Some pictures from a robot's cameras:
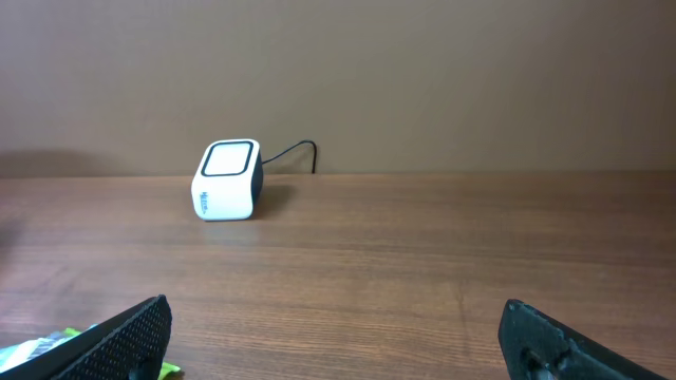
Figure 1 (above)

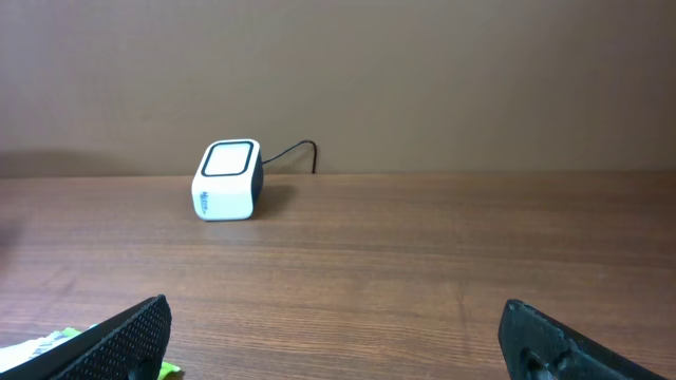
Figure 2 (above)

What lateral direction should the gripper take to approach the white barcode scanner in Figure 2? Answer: left
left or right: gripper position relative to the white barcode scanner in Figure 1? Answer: right
